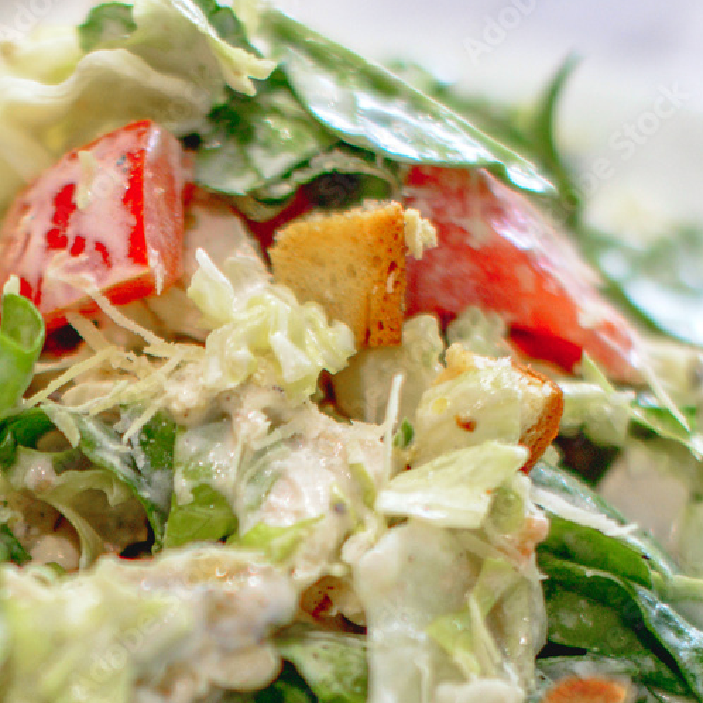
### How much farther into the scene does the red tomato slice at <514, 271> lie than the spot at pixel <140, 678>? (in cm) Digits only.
4.5

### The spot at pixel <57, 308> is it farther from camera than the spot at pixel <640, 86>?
nope

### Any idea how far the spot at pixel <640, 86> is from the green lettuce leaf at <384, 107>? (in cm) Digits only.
14.6

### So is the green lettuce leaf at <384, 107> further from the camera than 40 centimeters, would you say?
nope

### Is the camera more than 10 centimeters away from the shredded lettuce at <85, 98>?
yep

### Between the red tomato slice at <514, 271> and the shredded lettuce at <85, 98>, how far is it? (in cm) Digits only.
6.9

